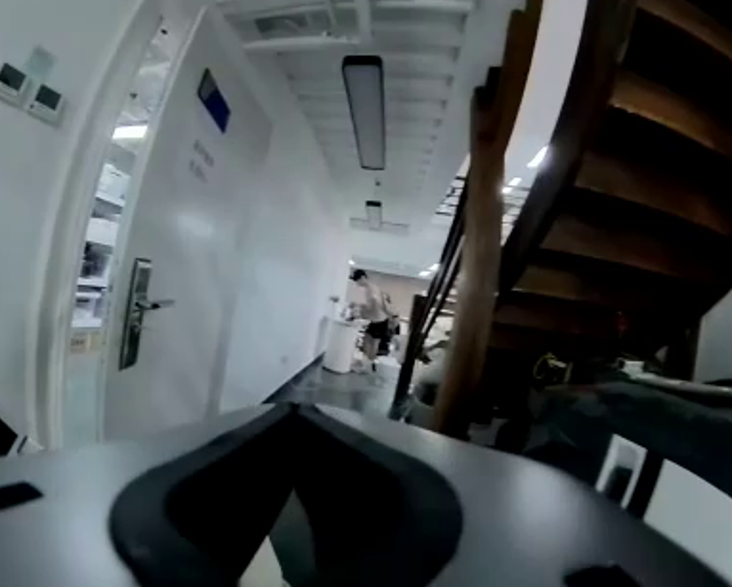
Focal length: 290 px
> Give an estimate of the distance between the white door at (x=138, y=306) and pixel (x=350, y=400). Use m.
2.67m.
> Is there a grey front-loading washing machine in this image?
Nope.
